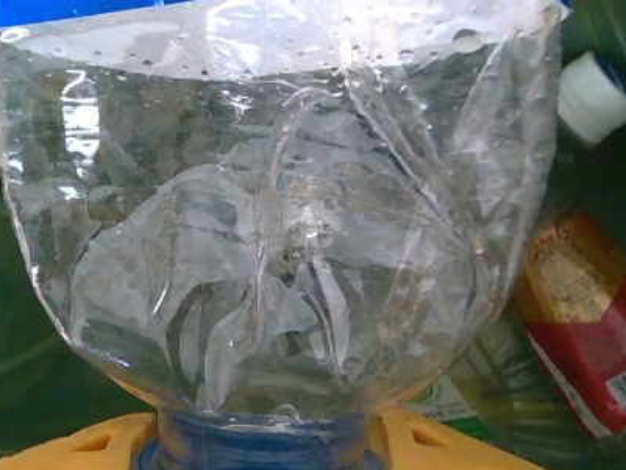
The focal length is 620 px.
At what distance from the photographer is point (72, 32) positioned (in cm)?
6.6

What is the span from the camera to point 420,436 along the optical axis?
8.4cm

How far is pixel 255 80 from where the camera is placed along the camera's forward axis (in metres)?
0.07

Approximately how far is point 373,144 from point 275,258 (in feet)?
0.05

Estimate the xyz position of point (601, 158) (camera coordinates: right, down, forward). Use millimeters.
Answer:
(130, -35, 288)

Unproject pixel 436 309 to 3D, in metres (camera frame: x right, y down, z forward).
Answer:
(0.014, 0.009, 0.073)

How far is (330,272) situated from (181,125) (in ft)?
0.08

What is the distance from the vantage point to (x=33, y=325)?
0.459 ft

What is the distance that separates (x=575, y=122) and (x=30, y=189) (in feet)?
0.73

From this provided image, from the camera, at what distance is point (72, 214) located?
0.229ft

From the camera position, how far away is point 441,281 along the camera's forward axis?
72 mm

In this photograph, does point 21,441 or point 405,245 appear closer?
point 405,245

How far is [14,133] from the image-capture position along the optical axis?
70 mm

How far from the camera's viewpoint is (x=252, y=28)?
66 millimetres

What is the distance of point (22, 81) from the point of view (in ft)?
0.23

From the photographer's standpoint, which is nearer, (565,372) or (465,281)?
(465,281)

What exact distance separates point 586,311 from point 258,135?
24.4 cm

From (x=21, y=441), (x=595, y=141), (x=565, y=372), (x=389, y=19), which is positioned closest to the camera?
(x=389, y=19)

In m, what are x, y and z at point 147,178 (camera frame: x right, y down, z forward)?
(-0.019, -0.006, 0.068)

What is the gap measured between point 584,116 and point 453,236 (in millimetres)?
197

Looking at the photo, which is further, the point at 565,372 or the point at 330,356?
the point at 565,372

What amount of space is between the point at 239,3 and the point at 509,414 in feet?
0.95

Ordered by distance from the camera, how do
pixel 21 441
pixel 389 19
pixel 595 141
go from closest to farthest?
1. pixel 389 19
2. pixel 21 441
3. pixel 595 141
